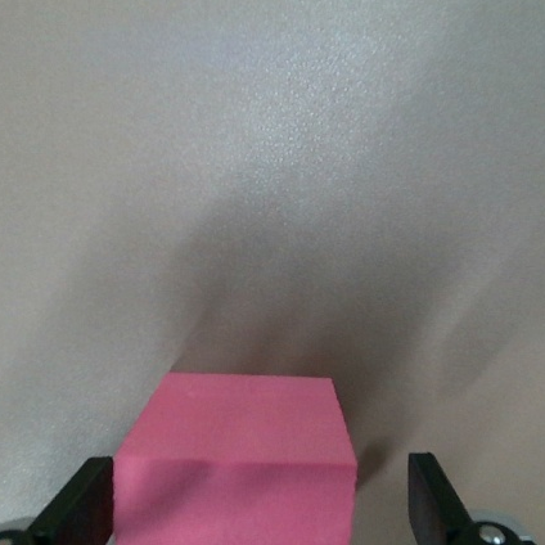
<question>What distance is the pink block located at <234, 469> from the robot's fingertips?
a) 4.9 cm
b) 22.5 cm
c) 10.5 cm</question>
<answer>a)</answer>
